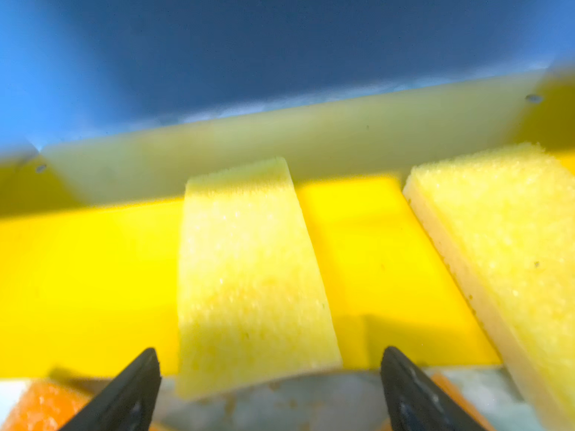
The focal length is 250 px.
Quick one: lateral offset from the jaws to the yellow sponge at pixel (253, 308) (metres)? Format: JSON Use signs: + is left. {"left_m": 0.004}
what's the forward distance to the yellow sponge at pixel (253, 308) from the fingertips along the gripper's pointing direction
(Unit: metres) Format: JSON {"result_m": 0.022}
